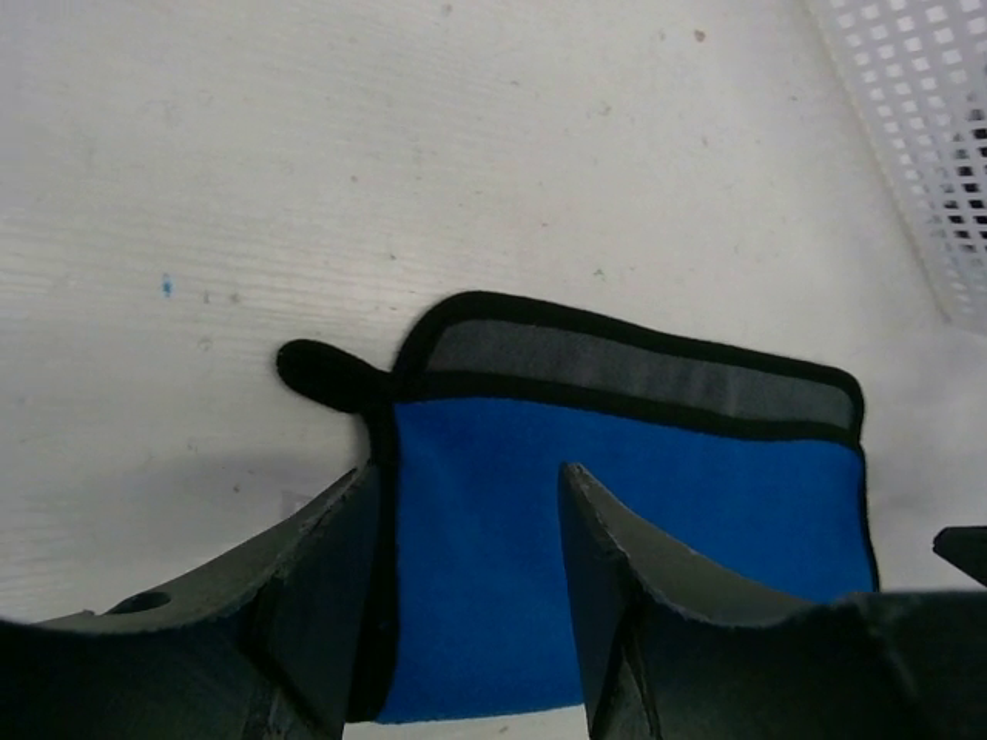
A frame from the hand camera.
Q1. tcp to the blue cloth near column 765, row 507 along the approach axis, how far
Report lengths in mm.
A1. Approx. 70 millimetres

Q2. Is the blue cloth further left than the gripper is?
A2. No

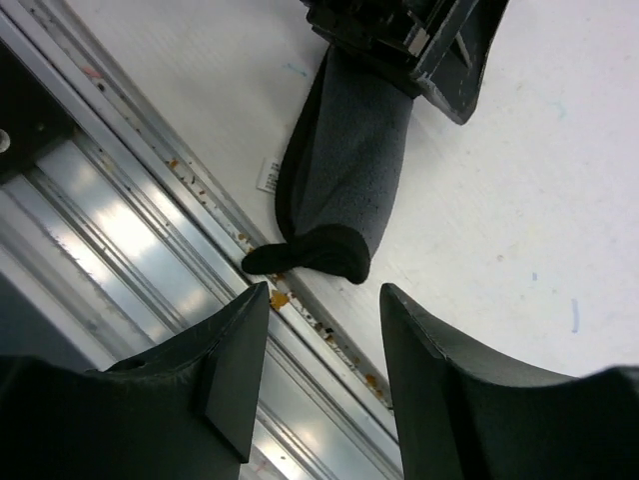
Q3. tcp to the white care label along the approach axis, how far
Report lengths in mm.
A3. Approx. 99 millimetres

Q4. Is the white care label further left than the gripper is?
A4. Yes

